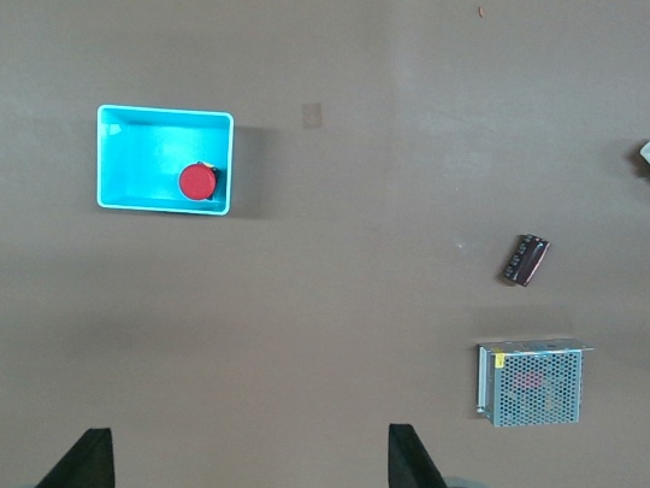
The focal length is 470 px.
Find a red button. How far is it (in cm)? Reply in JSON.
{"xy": [198, 177], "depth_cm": 49.4}
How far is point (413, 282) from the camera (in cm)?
59.2
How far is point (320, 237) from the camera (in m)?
0.583
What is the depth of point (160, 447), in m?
0.625
